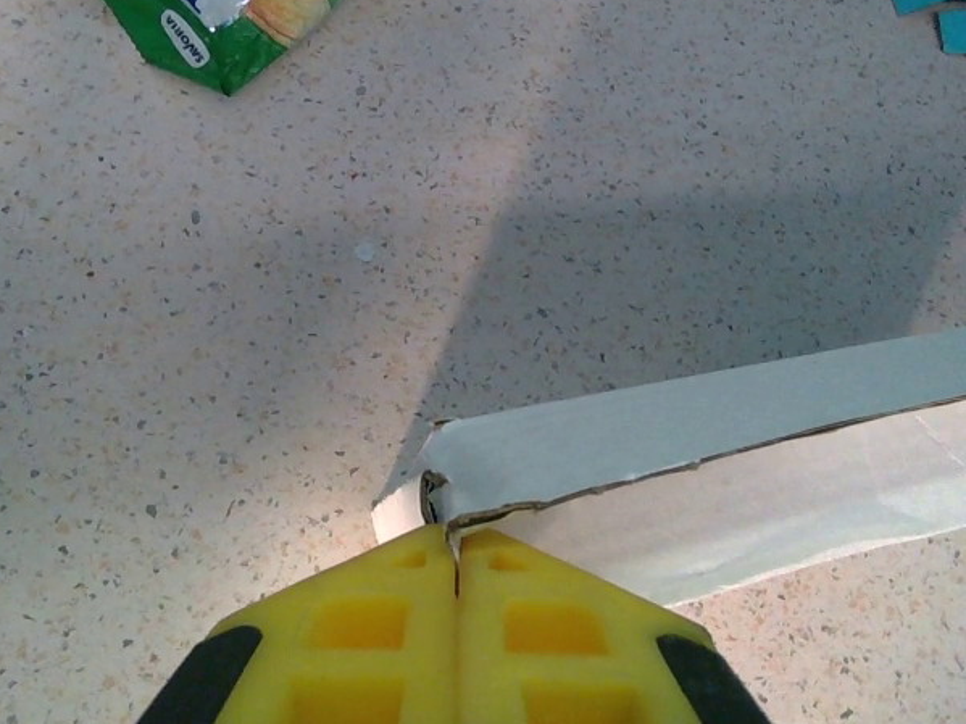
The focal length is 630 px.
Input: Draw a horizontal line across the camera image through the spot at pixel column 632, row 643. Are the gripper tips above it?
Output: yes
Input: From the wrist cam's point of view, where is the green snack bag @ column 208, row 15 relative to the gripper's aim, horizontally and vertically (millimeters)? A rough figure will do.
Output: left 97 / up 74
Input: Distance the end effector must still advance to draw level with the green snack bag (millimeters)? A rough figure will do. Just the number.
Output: 199
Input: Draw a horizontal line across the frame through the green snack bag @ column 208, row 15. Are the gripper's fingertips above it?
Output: no
